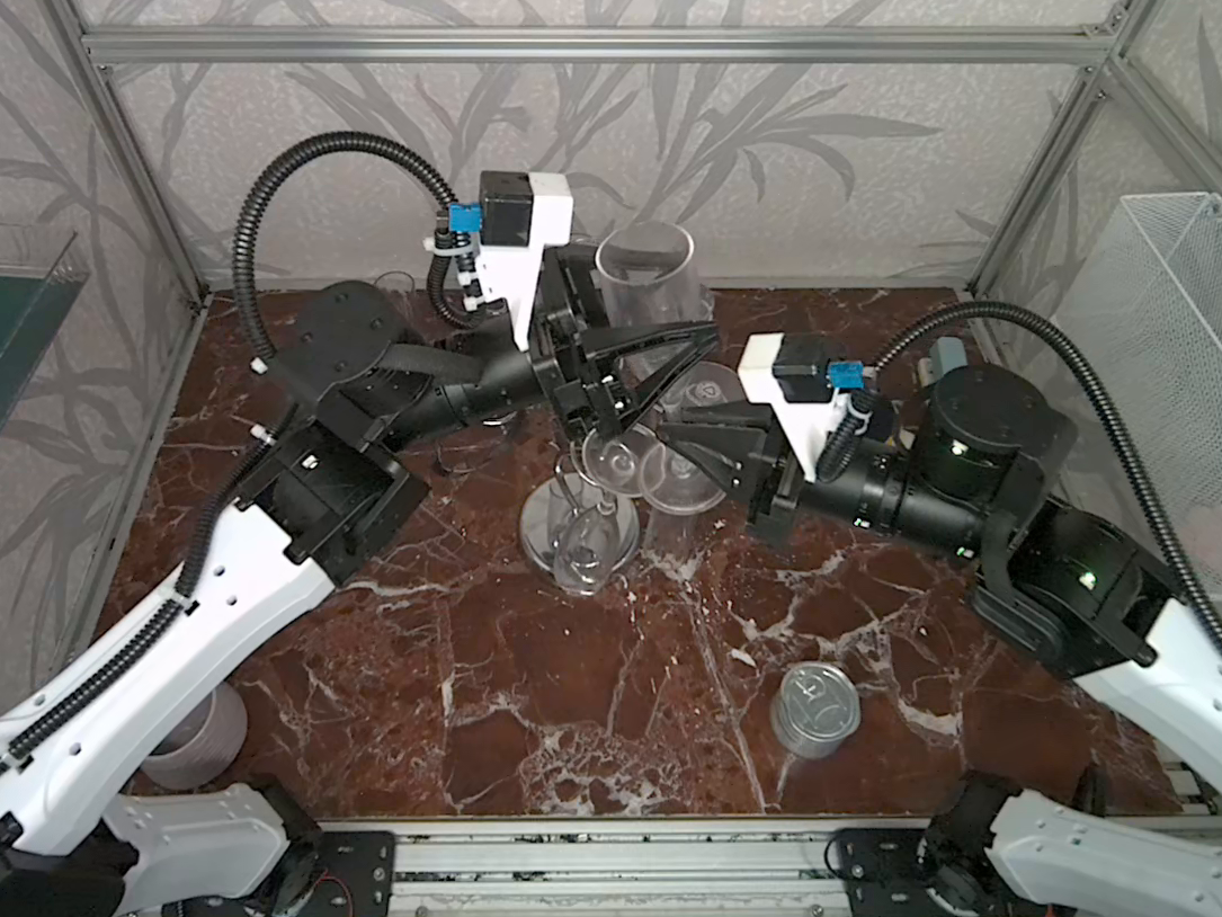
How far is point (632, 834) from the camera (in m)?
0.79
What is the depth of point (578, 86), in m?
1.03
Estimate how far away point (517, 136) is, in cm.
109.2
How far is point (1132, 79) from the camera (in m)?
0.94
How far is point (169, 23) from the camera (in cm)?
95.9
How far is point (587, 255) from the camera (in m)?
0.50
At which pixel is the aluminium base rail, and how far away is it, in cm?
(585, 913), 74.2 cm
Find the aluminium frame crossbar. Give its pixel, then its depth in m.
(100, 45), 0.959 m
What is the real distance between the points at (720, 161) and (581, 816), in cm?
80.1
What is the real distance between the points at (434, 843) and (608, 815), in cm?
16.7
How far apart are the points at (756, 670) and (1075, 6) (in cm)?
83.5
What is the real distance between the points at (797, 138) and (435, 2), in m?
0.49
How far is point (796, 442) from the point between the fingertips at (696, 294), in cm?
10.5
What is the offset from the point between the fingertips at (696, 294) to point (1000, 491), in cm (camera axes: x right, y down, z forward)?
15.6, 10.8, -3.9
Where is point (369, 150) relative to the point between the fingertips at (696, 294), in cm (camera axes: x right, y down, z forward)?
-17.6, -6.8, -6.6
